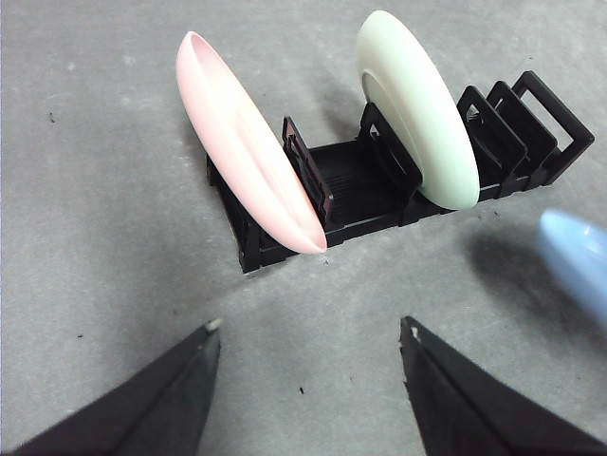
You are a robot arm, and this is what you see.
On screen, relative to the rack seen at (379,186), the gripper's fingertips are lower.
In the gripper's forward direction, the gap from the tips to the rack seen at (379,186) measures 14 inches.
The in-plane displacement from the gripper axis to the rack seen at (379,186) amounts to 3 inches to the right and 2 inches down.
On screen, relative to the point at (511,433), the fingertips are higher.
